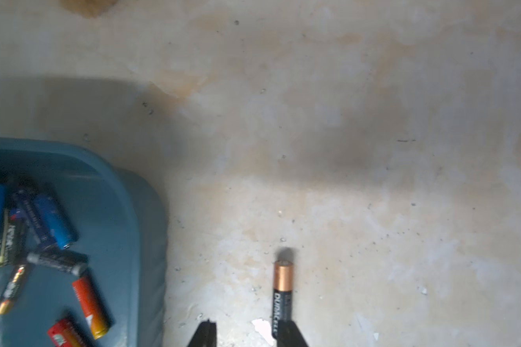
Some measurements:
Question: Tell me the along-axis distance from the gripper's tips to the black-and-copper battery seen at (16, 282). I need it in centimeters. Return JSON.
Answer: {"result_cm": 8.7}

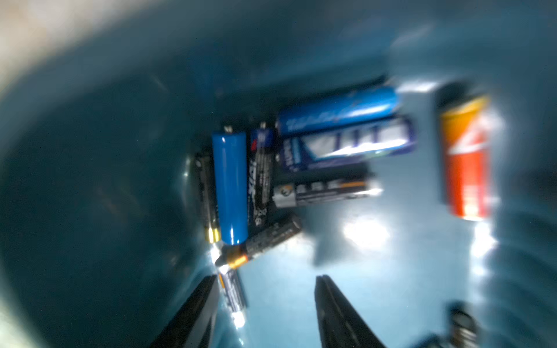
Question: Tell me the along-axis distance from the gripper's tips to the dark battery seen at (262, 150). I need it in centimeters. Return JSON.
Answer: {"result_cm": 1.2}

